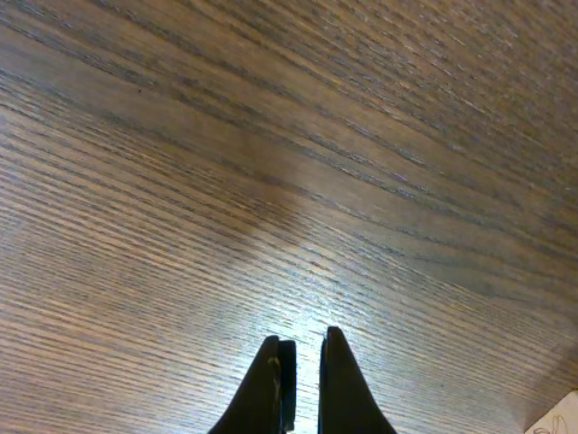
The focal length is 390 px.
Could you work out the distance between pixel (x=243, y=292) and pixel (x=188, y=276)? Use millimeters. 16
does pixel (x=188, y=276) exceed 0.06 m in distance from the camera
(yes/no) Yes
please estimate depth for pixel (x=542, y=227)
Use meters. 0.122
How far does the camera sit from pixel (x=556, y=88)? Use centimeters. 10.4
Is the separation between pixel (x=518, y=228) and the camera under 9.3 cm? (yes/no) No
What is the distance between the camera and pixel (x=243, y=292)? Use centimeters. 11.3
